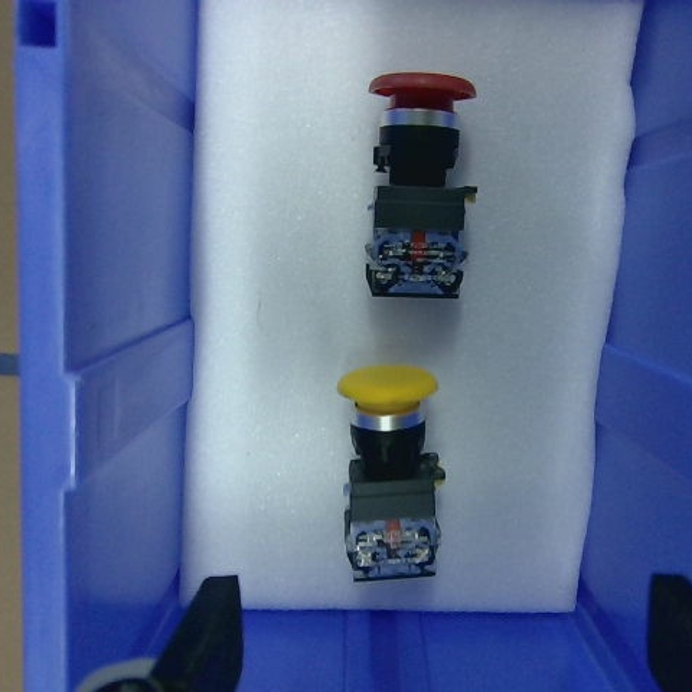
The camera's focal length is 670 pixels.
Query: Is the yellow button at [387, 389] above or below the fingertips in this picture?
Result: The yellow button at [387, 389] appears above the fingertips in the picture.
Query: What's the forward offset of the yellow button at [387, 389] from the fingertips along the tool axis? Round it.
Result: Approximately 9 cm.
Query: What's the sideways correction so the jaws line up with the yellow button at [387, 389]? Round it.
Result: Roughly 2 cm left for the yellow button at [387, 389].
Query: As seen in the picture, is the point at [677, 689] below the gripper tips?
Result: Yes.
